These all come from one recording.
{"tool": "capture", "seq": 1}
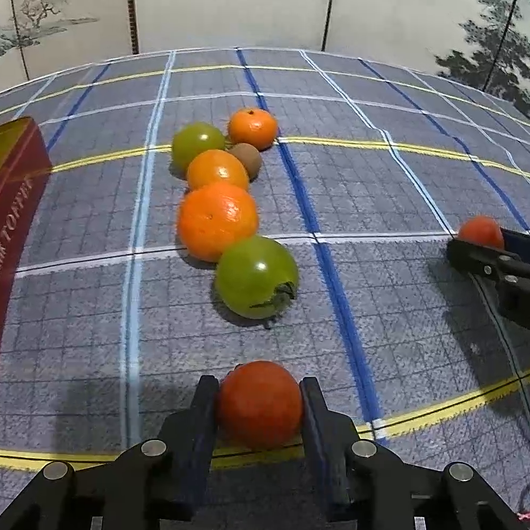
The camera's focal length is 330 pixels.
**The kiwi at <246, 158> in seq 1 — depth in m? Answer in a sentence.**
The distance from the camera to the kiwi at <246, 158> in seq 1 is 0.195 m.

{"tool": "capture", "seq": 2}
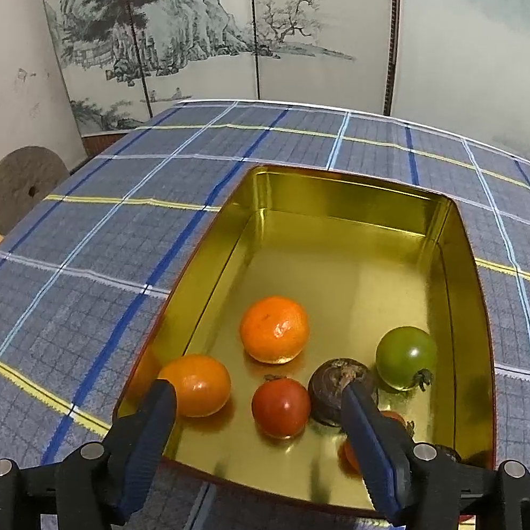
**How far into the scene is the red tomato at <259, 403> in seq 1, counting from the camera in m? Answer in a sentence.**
Along the camera's viewing axis, the red tomato at <259, 403> in seq 1 is 0.098 m out.

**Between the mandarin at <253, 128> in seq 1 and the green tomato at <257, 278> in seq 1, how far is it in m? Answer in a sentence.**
Taking depth into account, the green tomato at <257, 278> in seq 1 and the mandarin at <253, 128> in seq 1 are 0.142 m apart.

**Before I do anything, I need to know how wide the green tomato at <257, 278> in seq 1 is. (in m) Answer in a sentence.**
The estimated width of the green tomato at <257, 278> in seq 1 is 0.036 m.

